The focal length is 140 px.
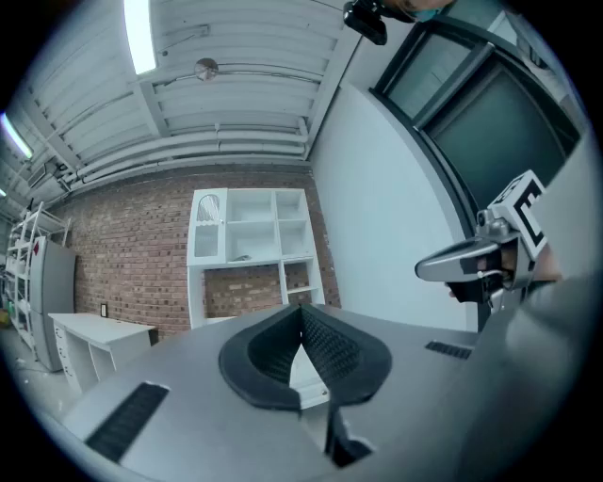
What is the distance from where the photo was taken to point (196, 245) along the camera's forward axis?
0.94m

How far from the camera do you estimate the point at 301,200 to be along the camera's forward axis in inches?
54.44

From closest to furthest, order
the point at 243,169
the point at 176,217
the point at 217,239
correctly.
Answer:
the point at 217,239, the point at 176,217, the point at 243,169

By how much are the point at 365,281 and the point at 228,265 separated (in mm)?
1134

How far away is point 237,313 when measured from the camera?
1.13 meters

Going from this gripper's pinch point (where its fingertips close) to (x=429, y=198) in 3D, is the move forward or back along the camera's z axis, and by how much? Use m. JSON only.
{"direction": "forward", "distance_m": 0.516}

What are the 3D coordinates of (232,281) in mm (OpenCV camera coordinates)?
(-629, 404, 1211)

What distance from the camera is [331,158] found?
148.0 cm

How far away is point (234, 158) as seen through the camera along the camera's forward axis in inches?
62.75

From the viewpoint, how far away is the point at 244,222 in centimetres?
110.8

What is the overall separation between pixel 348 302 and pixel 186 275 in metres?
1.61

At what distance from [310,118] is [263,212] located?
1332 millimetres

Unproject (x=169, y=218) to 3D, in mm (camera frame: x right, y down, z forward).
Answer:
(-1403, -200, 1195)

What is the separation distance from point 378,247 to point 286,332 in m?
1.09

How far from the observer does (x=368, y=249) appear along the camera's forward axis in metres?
1.09

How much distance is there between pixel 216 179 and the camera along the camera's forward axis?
148.1 cm

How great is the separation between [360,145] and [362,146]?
25mm

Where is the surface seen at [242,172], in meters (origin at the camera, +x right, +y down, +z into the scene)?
(-0.718, -0.808, 1.609)

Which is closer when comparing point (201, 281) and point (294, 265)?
point (201, 281)

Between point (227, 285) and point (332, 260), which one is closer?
point (227, 285)

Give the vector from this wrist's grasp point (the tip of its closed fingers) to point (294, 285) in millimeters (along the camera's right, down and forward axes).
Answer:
(-66, 422, 1242)

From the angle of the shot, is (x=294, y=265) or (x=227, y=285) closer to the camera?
(x=227, y=285)

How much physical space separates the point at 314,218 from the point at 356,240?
0.61m

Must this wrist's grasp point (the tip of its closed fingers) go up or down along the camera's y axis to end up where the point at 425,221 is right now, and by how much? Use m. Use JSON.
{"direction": "up", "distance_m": 0.145}

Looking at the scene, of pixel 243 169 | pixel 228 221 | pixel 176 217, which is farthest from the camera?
pixel 243 169

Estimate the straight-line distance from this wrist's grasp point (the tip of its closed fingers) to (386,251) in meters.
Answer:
1.03

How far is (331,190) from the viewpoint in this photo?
153.3cm
